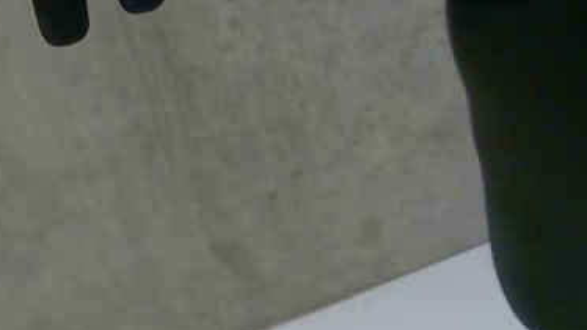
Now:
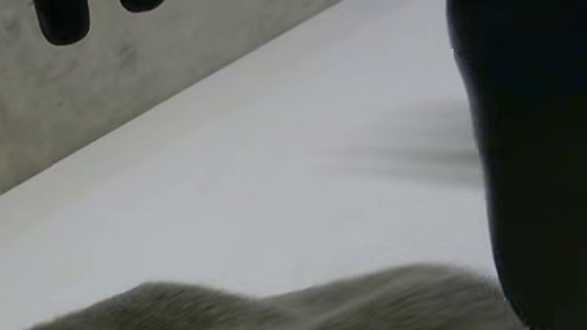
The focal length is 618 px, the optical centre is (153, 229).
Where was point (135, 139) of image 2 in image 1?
[371, 323]
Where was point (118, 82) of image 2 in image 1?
[359, 254]
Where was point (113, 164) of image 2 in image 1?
out of view
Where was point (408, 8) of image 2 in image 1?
out of view
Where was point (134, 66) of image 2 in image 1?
[377, 241]
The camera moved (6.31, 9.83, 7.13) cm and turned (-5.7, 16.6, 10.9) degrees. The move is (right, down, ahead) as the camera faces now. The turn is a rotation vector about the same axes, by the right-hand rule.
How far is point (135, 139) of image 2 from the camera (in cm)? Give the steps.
Same point in image 1: (371, 323)
Lens distortion: small
Without the rotation = (371, 323) rotated by (5.7, -16.6, -10.9) degrees = (191, 234)
Disparity in y = 234 − 139 = 95 px
Pixels from centre = 234 − 229 = 5 px
Depth = (focal length × move down − pixels from centre × move ahead) ÷ disparity = (618 × 9.83 − 5 × 7.13) ÷ 95 = (6074.94 − 35.65) ÷ 95 = 6039.29 ÷ 95 = 63.6 cm
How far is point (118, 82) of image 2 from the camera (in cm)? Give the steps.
Same point in image 1: (359, 254)
Lens distortion: small
Without the rotation = (359, 254) rotated by (5.7, -16.6, -10.9) degrees = (169, 172)
Disparity in y = 172 − 82 = 90 px
Pixels from centre = 172 − 229 = -57 px
Depth = (focal length × move down − pixels from centre × move ahead) ÷ disparity = (618 × 9.83 − (-57) × 7.13) ÷ 90 = (6074.94 − (-406.41)) ÷ 90 = 6481.35 ÷ 90 = 72.0 cm
